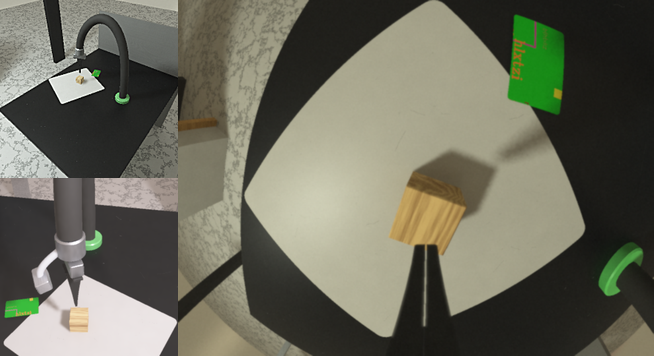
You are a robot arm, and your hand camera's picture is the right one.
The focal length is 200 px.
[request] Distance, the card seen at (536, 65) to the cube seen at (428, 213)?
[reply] 6.1 inches
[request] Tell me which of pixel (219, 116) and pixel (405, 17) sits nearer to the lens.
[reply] Pixel (405, 17)
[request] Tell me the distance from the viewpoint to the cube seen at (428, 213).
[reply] 5.2 inches
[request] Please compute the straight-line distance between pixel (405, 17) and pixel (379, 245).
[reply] 8.5 inches
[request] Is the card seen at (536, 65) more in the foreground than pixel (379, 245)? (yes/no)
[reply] Yes
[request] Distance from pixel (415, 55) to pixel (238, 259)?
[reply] 60.5 inches
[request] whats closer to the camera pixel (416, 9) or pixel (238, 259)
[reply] Pixel (416, 9)
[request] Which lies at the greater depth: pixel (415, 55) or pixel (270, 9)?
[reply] Pixel (270, 9)
